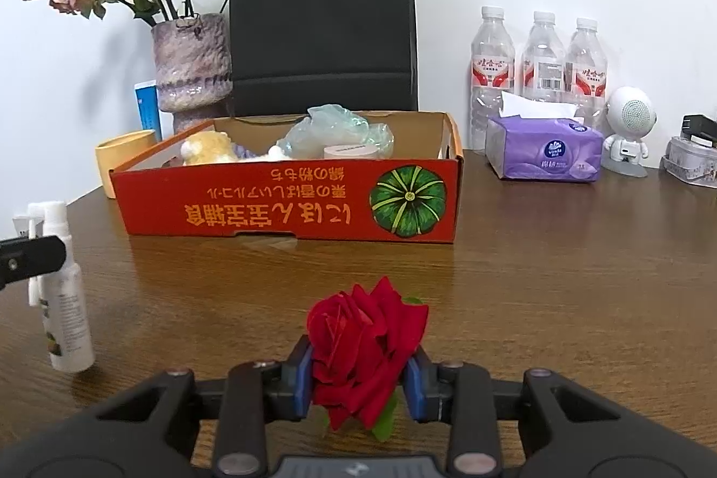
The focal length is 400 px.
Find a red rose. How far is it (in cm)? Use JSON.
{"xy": [365, 337], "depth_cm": 12.1}
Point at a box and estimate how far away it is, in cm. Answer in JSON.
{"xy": [401, 199], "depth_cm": 30.6}
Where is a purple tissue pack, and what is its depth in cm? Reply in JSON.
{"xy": [521, 147], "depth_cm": 43.8}
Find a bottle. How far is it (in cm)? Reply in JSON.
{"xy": [491, 45], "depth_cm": 48.9}
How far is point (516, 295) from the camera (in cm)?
25.5
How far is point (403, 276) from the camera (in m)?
0.284
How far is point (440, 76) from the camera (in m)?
0.571
